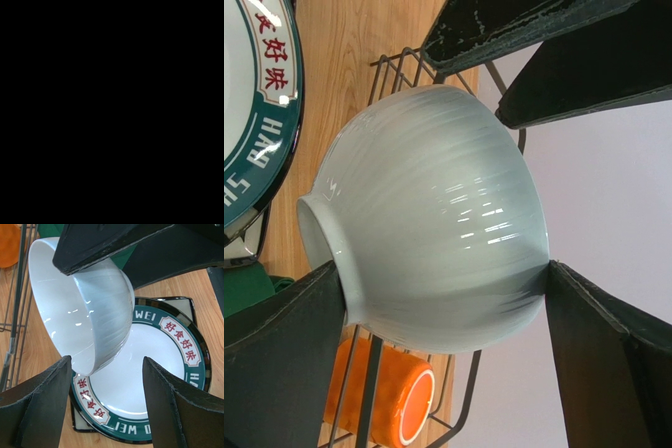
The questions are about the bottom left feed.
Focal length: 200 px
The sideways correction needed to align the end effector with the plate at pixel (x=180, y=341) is 110 mm to the right.
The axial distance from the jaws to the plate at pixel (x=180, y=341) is 114 mm.
